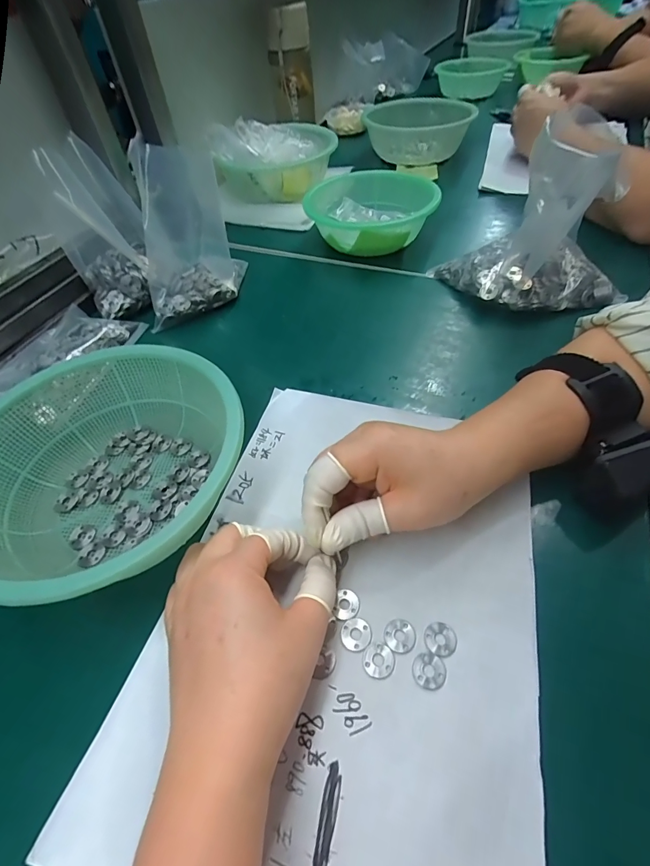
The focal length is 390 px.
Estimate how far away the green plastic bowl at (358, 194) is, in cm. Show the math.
Opposite edges: (302, 201), (441, 201)
Physical span ≈ 17.5 cm
Span in the image = 441 − 302 = 139 px
Depth = focal length × physical span / span in the image = 390 × 17.5 / 139 = 49.1 cm
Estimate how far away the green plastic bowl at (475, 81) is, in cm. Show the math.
Opposite edges: (434, 69), (507, 69)
Physical span ≈ 16.9 cm
Span in the image = 507 − 434 = 73 px
Depth = focal length × physical span / span in the image = 390 × 16.9 / 73 = 90.3 cm
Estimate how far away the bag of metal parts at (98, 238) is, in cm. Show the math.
Opposite edges: (47, 146), (144, 307)
Physical span ≈ 19.7 cm
Span in the image = √((144 − 47)² + (307 − 146)²) = 188 px
Depth = focal length × physical span / span in the image = 390 × 19.7 / 188 = 40.9 cm
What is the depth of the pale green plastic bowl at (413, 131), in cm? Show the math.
Opposite edges: (362, 115), (478, 115)
Physical span ≈ 20.2 cm
Span in the image = 478 − 362 = 116 px
Depth = focal length × physical span / span in the image = 390 × 20.2 / 116 = 67.9 cm
